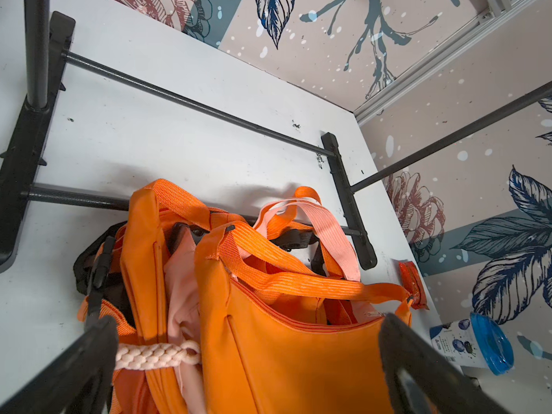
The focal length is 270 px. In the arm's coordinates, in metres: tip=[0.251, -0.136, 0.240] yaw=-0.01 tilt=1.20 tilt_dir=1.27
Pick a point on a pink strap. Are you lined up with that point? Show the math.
Pink strap: pixel (328, 232)
Where the gripper would land if lowered vertically: (128, 355)
Gap right in the image ≈ 0.289 m
Gap up in the image ≈ 0.176 m
Image right, in the arm's axes = (cos(yaw), sin(yaw)) = (cos(-0.01), sin(-0.01)) = (1.000, -0.010)
Image up, in the arm's axes = (-sin(yaw), cos(yaw)) = (0.010, 1.000)
Move = gap right * image right + gap up * image up = 0.289 * (1.000, -0.010) + 0.176 * (0.010, 1.000) = (0.291, 0.173) m
Target = tip + move = (0.251, -0.136) + (0.291, 0.173) = (0.542, 0.037) m
Distance to move = sqrt(0.291^2 + 0.173^2) = 0.339 m
Lined up (within 0.02 m)? 0.339 >= 0.02, so no
